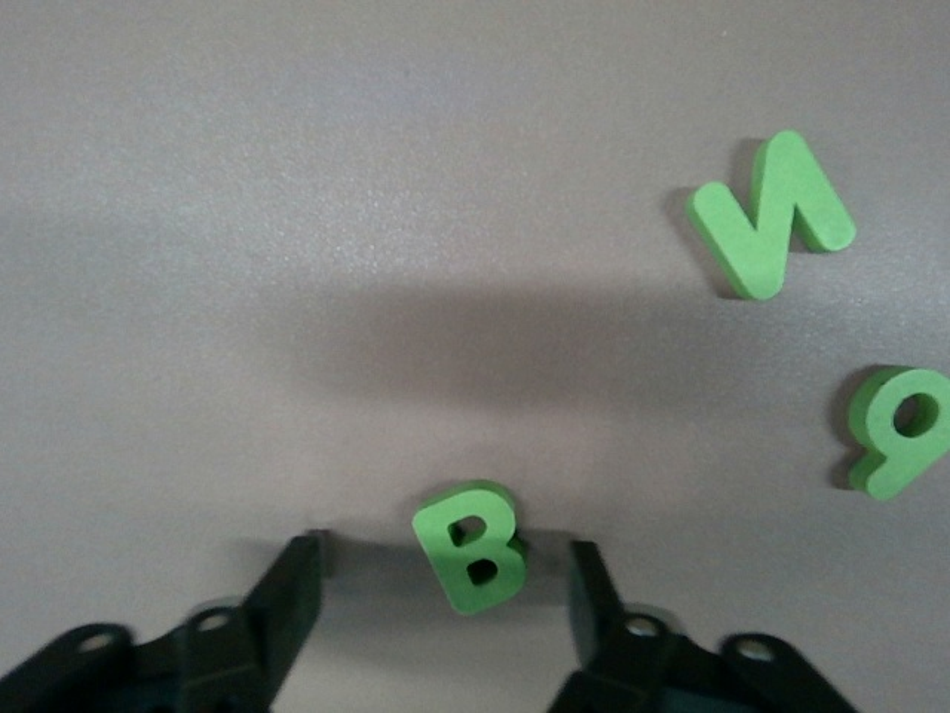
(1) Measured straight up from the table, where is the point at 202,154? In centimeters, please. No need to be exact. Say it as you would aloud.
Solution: Zero centimetres.
